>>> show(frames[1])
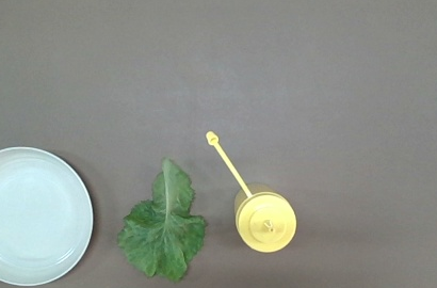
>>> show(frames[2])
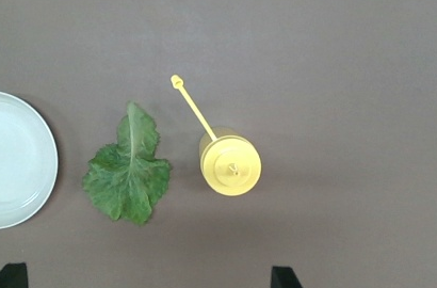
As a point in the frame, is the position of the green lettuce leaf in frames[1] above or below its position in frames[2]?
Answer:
below
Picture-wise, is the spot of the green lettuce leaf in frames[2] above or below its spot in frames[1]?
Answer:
above
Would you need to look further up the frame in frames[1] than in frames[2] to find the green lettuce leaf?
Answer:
no
